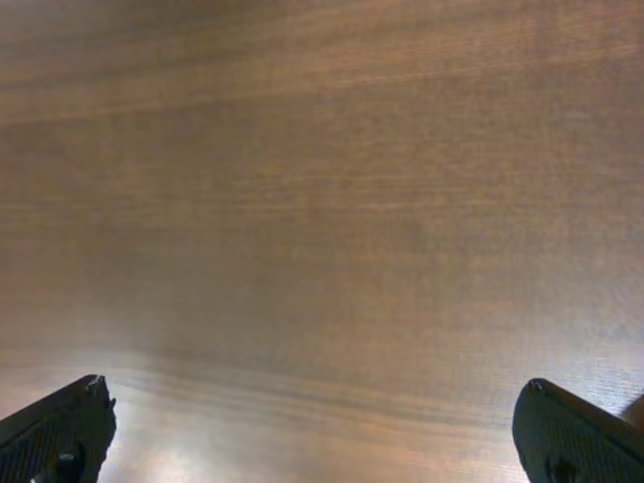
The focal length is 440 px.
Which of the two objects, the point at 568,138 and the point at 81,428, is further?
the point at 568,138

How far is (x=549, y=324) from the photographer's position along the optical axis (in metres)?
0.312

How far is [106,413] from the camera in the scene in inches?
3.65

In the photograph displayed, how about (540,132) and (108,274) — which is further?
(108,274)

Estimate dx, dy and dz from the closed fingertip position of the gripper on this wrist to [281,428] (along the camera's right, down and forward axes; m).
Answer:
(-0.034, 0.129, 0.285)

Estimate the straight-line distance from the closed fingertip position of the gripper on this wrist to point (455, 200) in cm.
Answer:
25.9

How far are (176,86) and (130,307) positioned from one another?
21.4 centimetres

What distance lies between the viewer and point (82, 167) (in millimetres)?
424

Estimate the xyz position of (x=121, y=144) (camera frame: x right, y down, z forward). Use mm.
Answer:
(-191, -93, 409)

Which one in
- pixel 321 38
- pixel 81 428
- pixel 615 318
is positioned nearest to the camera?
pixel 81 428

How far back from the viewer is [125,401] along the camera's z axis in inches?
16.88

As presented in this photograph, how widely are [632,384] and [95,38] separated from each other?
53.1cm

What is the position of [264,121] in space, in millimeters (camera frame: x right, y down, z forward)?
(-48, -101, 364)

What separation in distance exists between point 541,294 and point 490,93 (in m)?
0.148

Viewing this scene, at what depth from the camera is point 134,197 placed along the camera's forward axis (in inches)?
16.09

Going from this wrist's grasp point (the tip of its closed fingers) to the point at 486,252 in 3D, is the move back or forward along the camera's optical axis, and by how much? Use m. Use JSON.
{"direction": "forward", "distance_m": 0.226}

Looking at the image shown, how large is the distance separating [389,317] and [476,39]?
0.706 ft

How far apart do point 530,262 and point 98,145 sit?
1.298 ft

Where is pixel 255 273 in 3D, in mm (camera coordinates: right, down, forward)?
(-57, 27, 377)

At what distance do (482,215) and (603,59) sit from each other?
127 mm

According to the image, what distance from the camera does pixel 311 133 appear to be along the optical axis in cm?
35.3

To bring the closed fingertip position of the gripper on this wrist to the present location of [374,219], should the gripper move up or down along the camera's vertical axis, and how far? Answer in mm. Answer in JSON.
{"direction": "up", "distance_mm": 52}

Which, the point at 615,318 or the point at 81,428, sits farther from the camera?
the point at 615,318

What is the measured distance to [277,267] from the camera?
370mm

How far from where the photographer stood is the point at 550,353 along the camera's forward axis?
0.313 meters

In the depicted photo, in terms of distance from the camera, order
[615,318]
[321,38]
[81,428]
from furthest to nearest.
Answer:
[321,38] → [615,318] → [81,428]

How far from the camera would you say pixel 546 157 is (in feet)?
0.999
